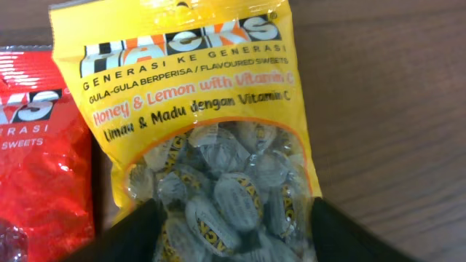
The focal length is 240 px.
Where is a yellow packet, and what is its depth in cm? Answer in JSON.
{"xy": [178, 68], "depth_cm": 9.6}
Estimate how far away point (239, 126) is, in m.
0.092
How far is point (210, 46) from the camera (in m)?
0.101
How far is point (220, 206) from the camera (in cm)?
8.8
